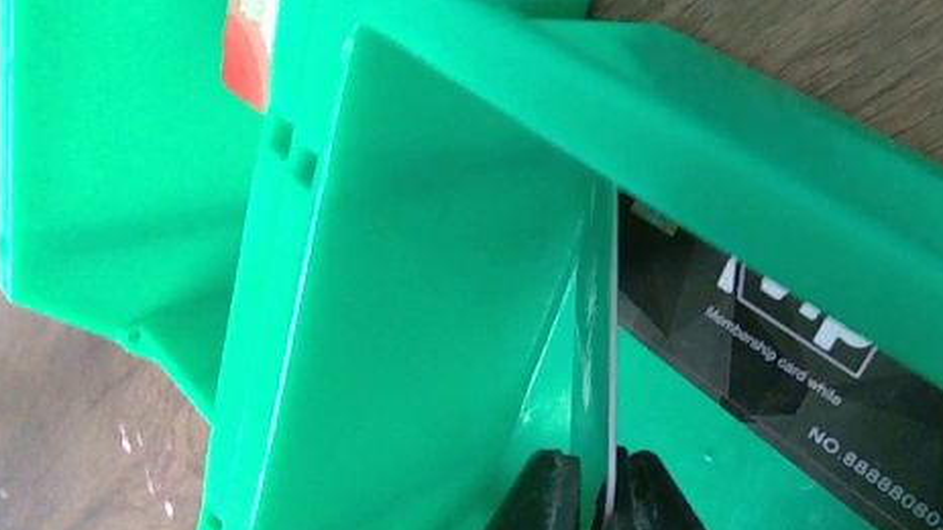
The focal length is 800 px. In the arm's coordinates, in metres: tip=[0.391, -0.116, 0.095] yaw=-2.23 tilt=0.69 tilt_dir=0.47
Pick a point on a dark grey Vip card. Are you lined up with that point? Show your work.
Dark grey Vip card: pixel (925, 469)
Where the gripper would land if lowered straight down: (795, 358)
Gap right in the image ≈ 0.023 m
Gap up in the image ≈ -0.015 m
Image right, in the arm's axes = (cos(yaw), sin(yaw)) = (cos(-2.23), sin(-2.23)) = (-0.612, -0.790)
Image up, in the arm's axes = (-sin(yaw), cos(yaw)) = (0.790, -0.612)
Move = gap right × image right + gap up × image up = 0.023 × (-0.612, -0.790) + (-0.015) × (0.790, -0.612) = (-0.026, -0.009) m
Goal = tip + move = (0.391, -0.116) + (-0.026, -0.009) = (0.365, -0.125) m
Distance to move = √((-0.026)² + (-0.009)²) = 0.028 m
Lined up (within 0.02 m)? 0.028 ≥ 0.02, so no
